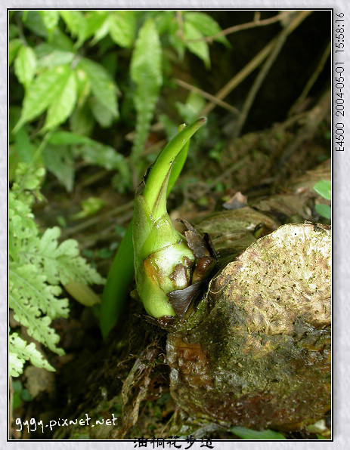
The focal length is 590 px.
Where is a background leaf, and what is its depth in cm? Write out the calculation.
Pixel: (146, 82)
Opposite edges: (138, 165), (150, 20)
Span in the image = √((150 − 138)² + (165 − 20)²) = 145 px
Real span ≈ 10.1 cm
Distance from the camera = focal length × real span ÷ span in the image = 590 × 10.1 ÷ 145 = 41.1 cm
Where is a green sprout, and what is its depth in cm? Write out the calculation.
Pixel: (151, 240)
Opposite edges: (106, 338), (183, 125)
Span in the image = √((183 − 106)² + (338 − 125)²) = 226 px
Real span ≈ 9.5 cm
Distance from the camera = focal length × real span ÷ span in the image = 590 × 9.5 ÷ 226 = 24.8 cm
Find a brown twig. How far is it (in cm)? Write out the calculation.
Pixel: (267, 69)
Opposite edges: (235, 135), (301, 11)
Span in the image = √((301 − 235)² + (135 − 11)²) = 140 px
Real span ≈ 10.9 cm
Distance from the camera = focal length × real span ÷ span in the image = 590 × 10.9 ÷ 140 = 45.9 cm
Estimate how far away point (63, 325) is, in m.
0.332
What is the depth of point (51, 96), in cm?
35.8
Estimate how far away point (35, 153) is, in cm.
38.6
